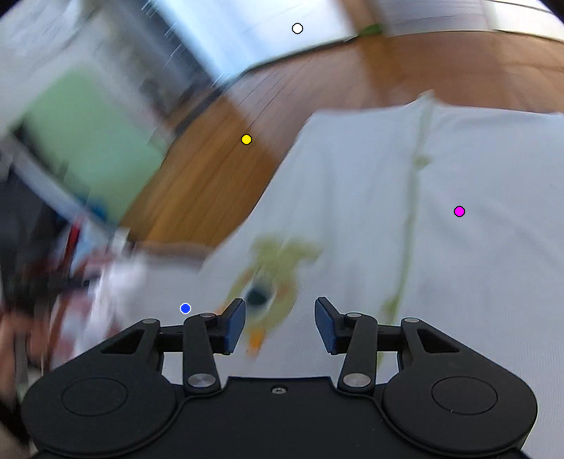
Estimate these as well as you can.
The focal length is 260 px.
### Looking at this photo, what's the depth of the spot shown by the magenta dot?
21.7 cm

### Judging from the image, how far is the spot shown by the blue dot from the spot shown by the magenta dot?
35.3 cm

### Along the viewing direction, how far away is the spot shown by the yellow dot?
59.7 cm

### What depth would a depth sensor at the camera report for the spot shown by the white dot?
91.3 cm

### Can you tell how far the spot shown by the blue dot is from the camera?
34.4 cm

